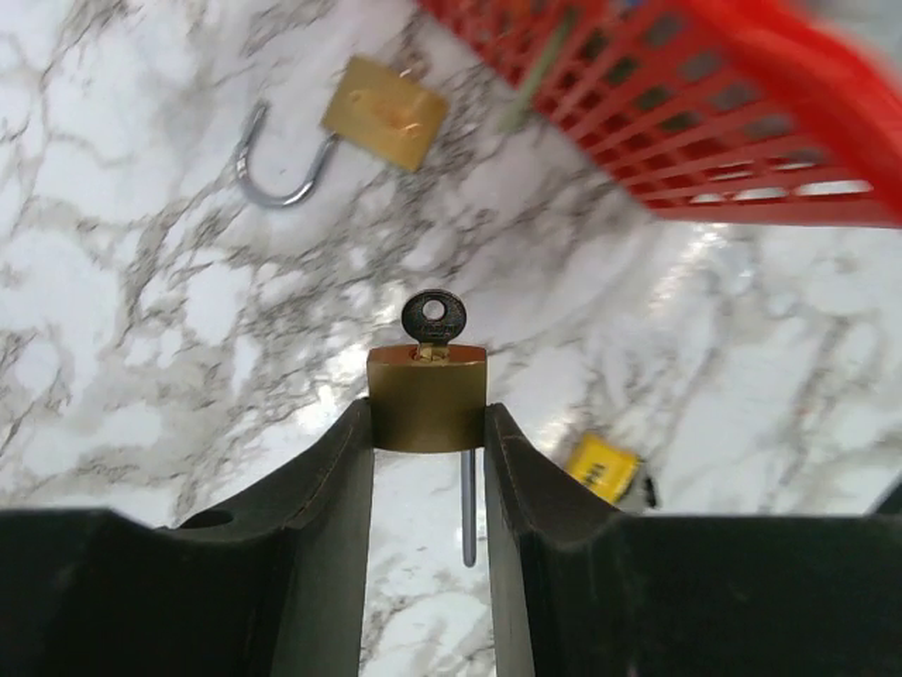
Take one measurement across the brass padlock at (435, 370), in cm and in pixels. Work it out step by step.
Physical size ~ 3.0 cm
Opposite edges: (369, 376), (487, 366)
Size in the image = sqrt((487 - 369)**2 + (376 - 366)**2) = 118 px
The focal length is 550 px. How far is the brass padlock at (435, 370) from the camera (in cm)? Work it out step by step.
Distance from the camera = focal length * physical size / size in the image = 550 * 3.0 / 118 = 14.0 cm
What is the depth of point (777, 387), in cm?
38.9
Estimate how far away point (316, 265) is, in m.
0.365
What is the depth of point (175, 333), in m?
0.365
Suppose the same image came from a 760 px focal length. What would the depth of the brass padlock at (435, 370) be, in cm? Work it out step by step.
Distance from the camera = focal length * physical size / size in the image = 760 * 3.0 / 118 = 19.3 cm
